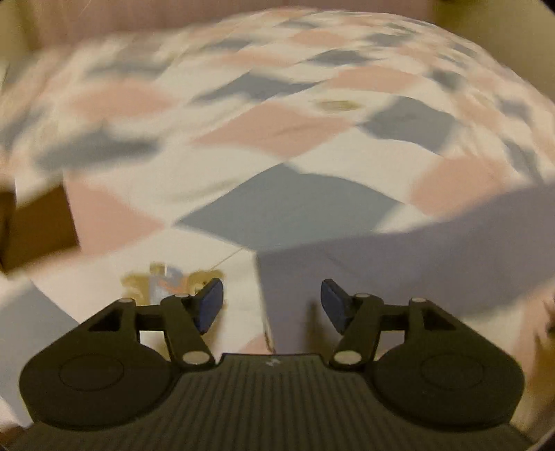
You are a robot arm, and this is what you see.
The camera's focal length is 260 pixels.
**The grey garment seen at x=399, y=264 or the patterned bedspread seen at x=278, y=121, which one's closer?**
In the depth comparison of the patterned bedspread seen at x=278, y=121 and the grey garment seen at x=399, y=264, the closer one is the grey garment.

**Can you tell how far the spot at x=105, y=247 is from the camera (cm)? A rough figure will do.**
From where the picture was taken, the spot at x=105, y=247 is about 18 centimeters away.

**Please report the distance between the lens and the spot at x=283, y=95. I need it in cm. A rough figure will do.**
In this image, the depth of the spot at x=283, y=95 is roughly 36 centimeters.

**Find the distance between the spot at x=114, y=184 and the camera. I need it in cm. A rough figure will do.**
Along the camera's viewing axis, the spot at x=114, y=184 is 23 centimeters out.

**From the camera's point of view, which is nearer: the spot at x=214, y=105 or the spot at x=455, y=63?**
Depth-wise, of the spot at x=214, y=105 and the spot at x=455, y=63, the nearer is the spot at x=214, y=105.

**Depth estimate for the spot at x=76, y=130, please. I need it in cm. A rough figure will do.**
Looking through the camera, the spot at x=76, y=130 is about 28 centimeters away.

